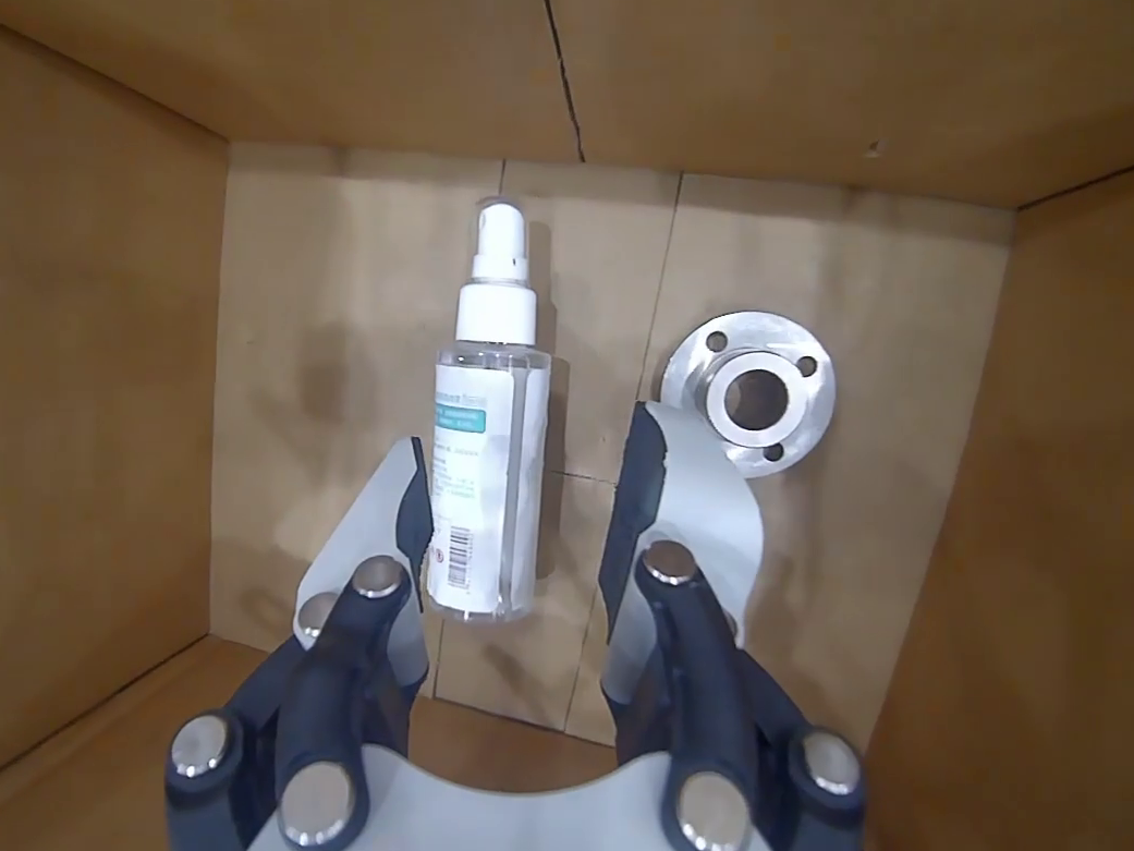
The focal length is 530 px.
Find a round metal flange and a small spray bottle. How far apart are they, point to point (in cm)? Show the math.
Round metal flange: pixel (752, 372), depth ≈ 16.9 cm
Small spray bottle: pixel (490, 379), depth ≈ 15.2 cm
Gap in the image plane ≈ 8.4 cm
Depth gap = 16.9 - 15.2 = 1.7 cm
Total distance = √(gap in the image plane² + depth gap²) = √(8.4² + 1.7²) = 8.6 cm
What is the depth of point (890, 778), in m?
0.17
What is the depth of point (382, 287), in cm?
20.5
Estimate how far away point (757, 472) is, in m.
0.18
